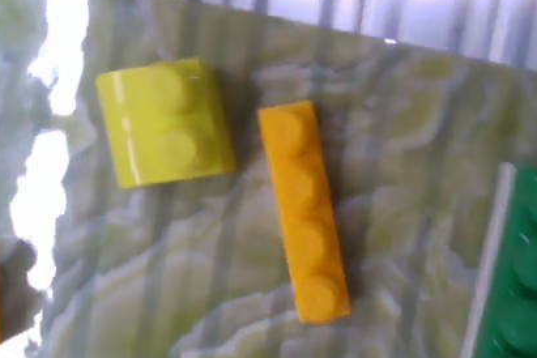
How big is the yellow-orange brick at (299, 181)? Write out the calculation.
Actual size ≈ 12.3 cm
Edges: (284, 106), (328, 321)
Size in the image = √((328 − 284)² + (321 − 106)²) = 219 px
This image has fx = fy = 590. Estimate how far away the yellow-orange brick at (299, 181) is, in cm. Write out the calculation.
Depth = focal length × actual size ÷ size in the image = 590 × 12.3 ÷ 219 = 33.1 cm
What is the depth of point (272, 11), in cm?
35.6
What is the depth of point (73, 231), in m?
0.37
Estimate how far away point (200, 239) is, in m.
0.37
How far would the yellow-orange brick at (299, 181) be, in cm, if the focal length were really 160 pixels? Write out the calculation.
Depth = focal length × actual size ÷ size in the image = 160 × 12.3 ÷ 219 = 9.0 cm
